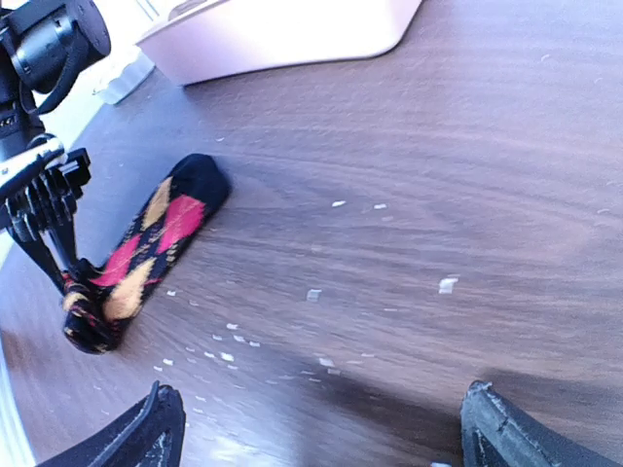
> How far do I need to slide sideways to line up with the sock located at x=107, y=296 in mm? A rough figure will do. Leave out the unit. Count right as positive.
-147
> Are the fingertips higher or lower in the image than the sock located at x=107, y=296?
lower
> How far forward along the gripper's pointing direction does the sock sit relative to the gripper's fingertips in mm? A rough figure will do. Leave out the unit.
97
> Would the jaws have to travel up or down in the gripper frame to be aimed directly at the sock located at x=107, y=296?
down
